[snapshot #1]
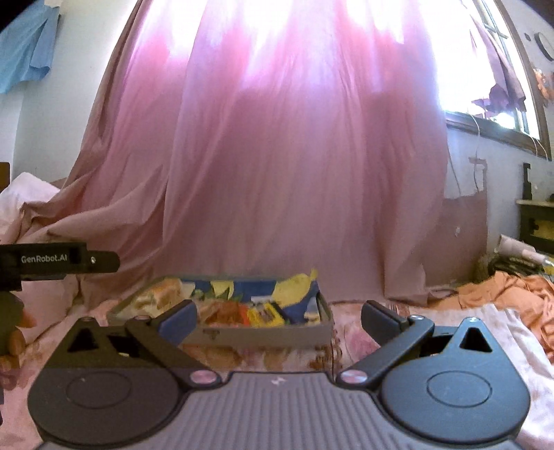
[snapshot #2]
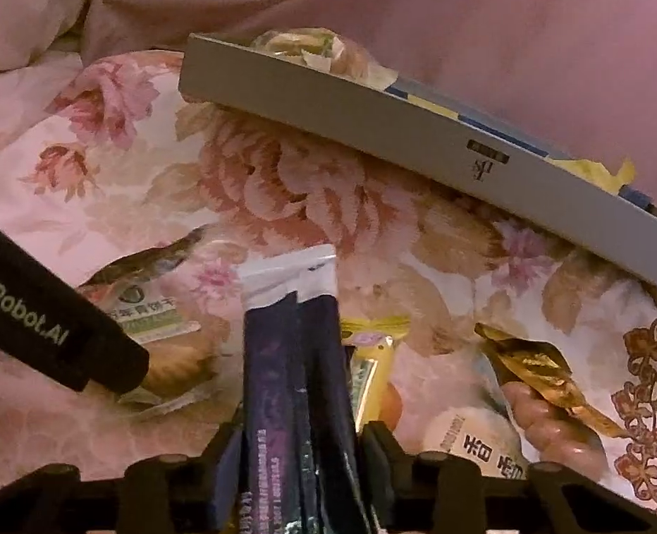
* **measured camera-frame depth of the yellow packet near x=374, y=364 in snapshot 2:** 16.7 cm
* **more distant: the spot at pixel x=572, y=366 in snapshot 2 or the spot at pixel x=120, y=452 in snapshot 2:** the spot at pixel x=572, y=366 in snapshot 2
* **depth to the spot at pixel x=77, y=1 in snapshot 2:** 42.3 cm
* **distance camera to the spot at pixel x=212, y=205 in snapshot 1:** 64.9 cm
